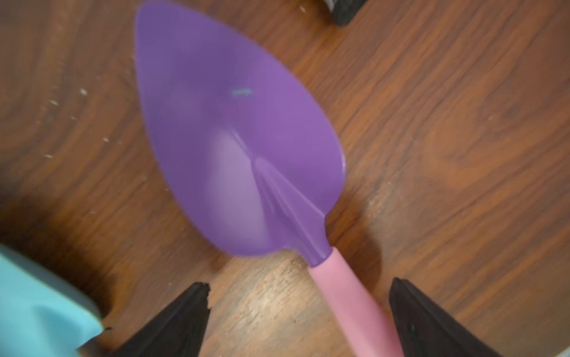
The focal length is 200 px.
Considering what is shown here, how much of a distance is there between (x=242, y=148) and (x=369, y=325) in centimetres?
9.2

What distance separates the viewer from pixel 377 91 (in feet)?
0.325

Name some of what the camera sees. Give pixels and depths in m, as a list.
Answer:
- separate purple shovel (240,148): 0.098 m

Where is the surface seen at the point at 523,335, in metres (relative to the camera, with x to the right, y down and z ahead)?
(0.137, 0.087, 0.118)

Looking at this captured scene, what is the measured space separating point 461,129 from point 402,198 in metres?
0.044

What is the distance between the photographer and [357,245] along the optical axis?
0.357 ft

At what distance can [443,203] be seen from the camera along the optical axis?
0.107 metres

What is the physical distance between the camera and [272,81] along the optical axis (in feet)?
0.313

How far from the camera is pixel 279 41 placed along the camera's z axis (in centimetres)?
9.4

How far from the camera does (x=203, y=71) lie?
0.304 feet

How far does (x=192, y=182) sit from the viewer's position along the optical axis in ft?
0.329

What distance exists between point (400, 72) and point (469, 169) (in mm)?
60

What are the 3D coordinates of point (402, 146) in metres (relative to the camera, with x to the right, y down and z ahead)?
(0.056, -0.015, 0.103)

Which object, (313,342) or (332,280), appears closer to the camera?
(332,280)

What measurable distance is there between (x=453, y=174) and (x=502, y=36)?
6.6 centimetres

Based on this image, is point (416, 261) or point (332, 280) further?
point (416, 261)

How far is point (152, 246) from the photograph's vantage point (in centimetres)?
10.5
